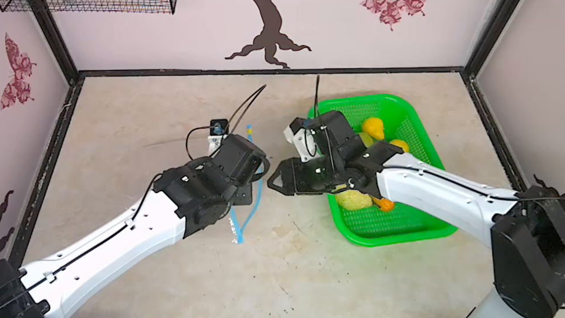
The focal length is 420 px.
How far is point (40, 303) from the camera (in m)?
0.41
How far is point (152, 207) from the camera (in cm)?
52.1
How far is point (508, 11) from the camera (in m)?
1.08
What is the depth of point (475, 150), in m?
1.07
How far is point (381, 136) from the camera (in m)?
1.05
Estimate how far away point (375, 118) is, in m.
1.06
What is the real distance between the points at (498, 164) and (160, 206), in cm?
88.3
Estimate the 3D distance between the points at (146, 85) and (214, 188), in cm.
70.4
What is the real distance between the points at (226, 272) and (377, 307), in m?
0.31
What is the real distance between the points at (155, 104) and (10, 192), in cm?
40.7
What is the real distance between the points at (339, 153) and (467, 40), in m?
0.77
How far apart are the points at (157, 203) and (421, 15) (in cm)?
93.8
